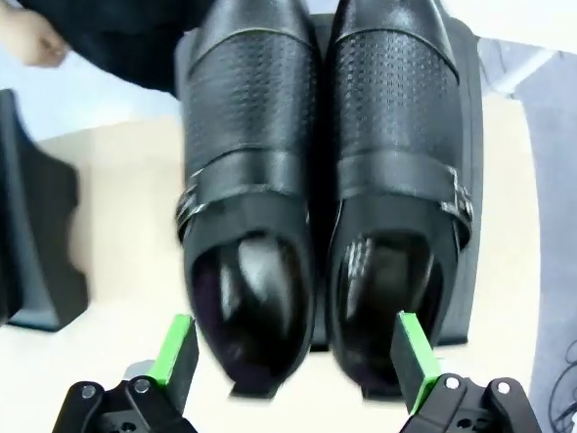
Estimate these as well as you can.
**What's the distance from my viewpoint to the point at [538, 21]?
A: 27.4 cm
B: 13.9 cm
C: 7.1 cm
D: 54.1 cm**
A

**Along the viewing direction, how far away is the point at [43, 259]?
A: 59.2 cm
B: 28.7 cm**
B

**Which one is more distant from the lens: the point at [539, 194] or the point at [535, 330]?
A: the point at [535, 330]
B: the point at [539, 194]**
B

**how far is it the point at [497, 159] to the point at [538, 21]
A: 17.4 cm
B: 10.8 cm
C: 28.0 cm
D: 45.1 cm**
A

**Is the point at [177, 295] less than 20 cm away from where the picture was taken?
A: No
B: Yes**
A

**distance from camera to the point at [15, 113]?
A: 51.2 cm
B: 24.9 cm**
B

**Now find how far the point at [43, 259] is from the point at [15, 113].
A: 14.3 cm
B: 6.5 cm**
A

**How far away does the point at [497, 159] sit from the point where this was shot?
A: 47.2 cm
B: 29.9 cm
C: 118.1 cm
D: 74.7 cm**
B

